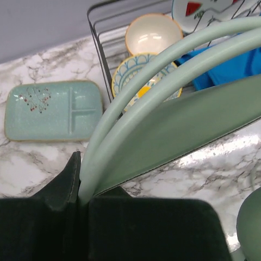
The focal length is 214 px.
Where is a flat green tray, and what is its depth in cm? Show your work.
Pixel: (51, 112)
Opposite edges: (6, 111), (102, 110)
Size in pixels = sqrt((102 - 6)^2 + (111 - 110)^2) = 96 px
Real size ≈ 21.9 cm
Distance from the camera = focal length * real size / size in pixels = 214 * 21.9 / 96 = 48.8 cm
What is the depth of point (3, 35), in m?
0.469
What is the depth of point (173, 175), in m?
0.425
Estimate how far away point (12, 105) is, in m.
0.485
